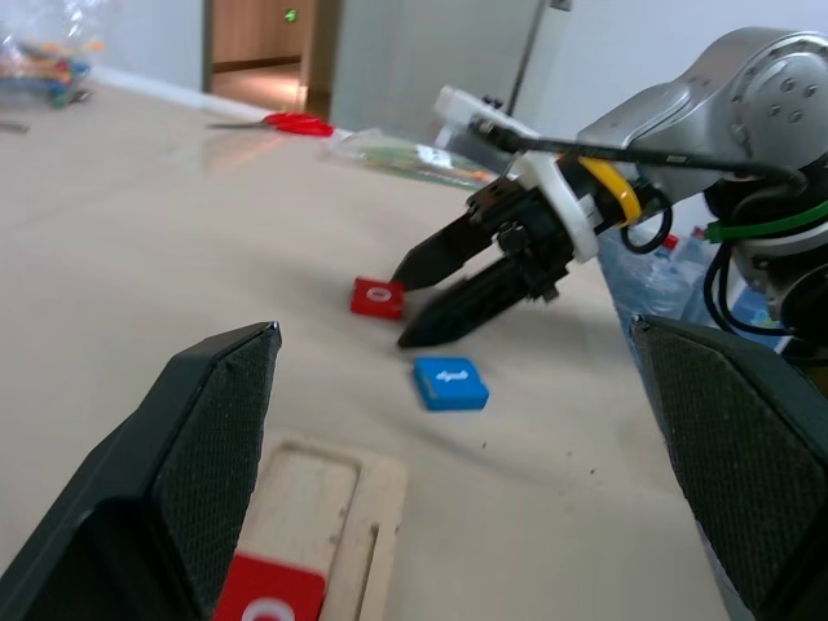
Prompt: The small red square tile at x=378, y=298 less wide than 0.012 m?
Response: No.

